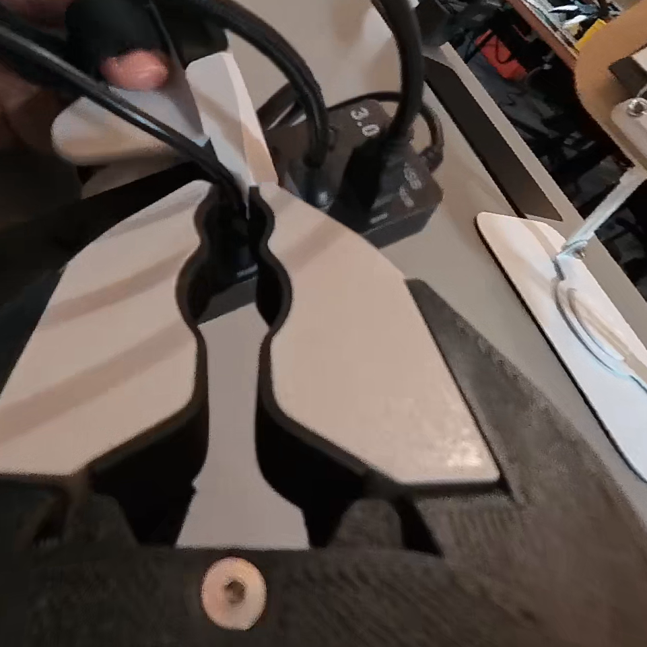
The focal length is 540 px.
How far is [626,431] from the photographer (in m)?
0.439

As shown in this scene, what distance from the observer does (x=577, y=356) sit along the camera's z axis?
45.4 cm

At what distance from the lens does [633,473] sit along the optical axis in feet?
1.381

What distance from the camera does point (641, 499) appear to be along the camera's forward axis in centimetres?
40.9

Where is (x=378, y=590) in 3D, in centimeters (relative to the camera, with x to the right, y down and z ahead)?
(0.4, 2.4, 5.8)

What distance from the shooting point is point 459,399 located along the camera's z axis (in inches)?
3.24

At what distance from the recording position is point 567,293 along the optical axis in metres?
0.496

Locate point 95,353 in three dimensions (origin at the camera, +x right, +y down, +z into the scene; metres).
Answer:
(-0.034, 0.004, 0.078)

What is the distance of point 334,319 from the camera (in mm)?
91

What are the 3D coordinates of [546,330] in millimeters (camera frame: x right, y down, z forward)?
(159, -4, 444)

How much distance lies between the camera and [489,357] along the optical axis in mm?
90

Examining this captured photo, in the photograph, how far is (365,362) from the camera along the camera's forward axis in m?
0.085
